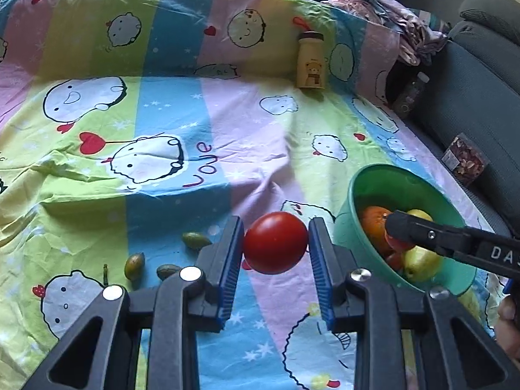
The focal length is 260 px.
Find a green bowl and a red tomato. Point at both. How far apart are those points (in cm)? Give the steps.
Green bowl: at (389, 186), depth ≈ 36.6 cm
Red tomato: at (274, 246), depth ≈ 11.3 cm
Difference in the image plane ≈ 16.5 cm
Depth difference = 36.6 - 11.3 = 25.3 cm
Straight-line distance = sqrt(difference in the image plane^2 + depth difference^2) = sqrt(16.5^2 + 25.3^2) = 30.2 cm
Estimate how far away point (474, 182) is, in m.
0.615
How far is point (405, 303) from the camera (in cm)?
6.7
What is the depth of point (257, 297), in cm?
23.4
